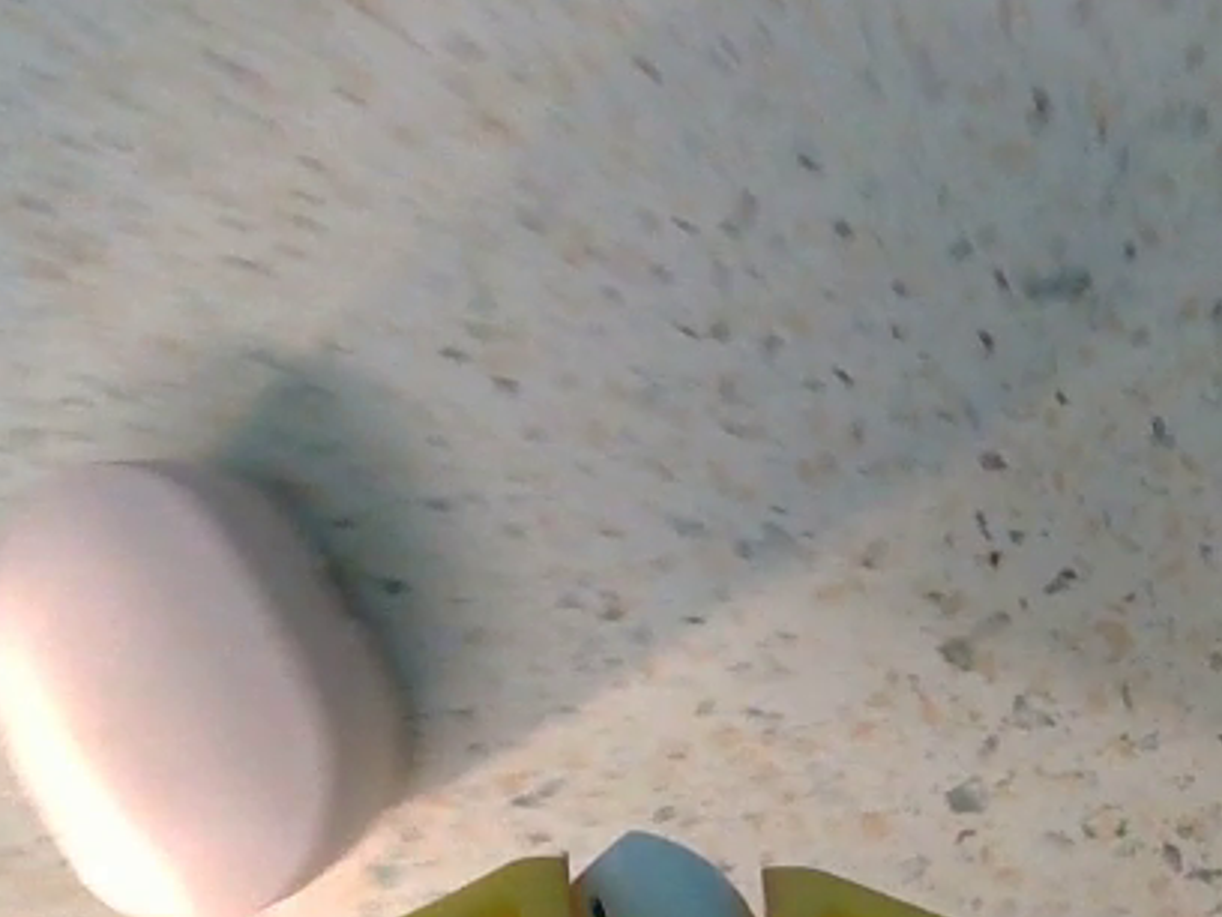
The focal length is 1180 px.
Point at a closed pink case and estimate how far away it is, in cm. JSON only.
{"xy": [190, 687], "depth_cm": 13.7}
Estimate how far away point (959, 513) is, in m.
0.14
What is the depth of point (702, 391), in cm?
14.7
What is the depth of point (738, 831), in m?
0.15
